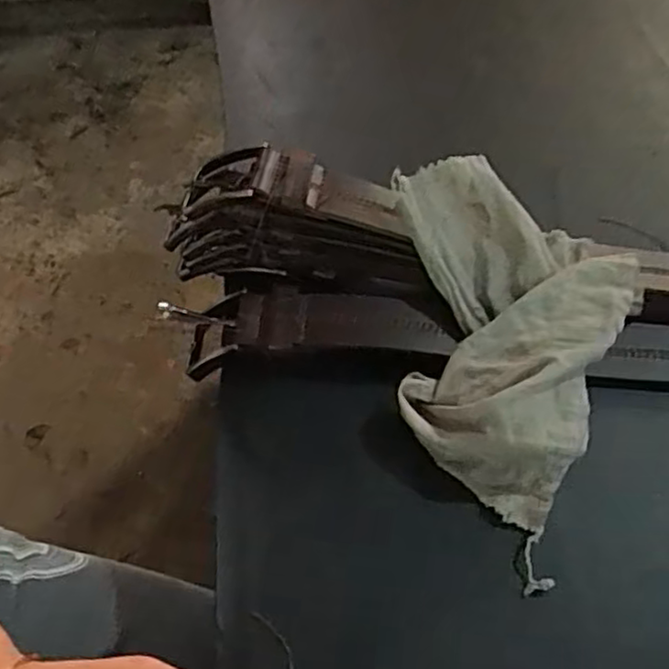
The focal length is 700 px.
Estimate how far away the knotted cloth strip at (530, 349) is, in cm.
37.2
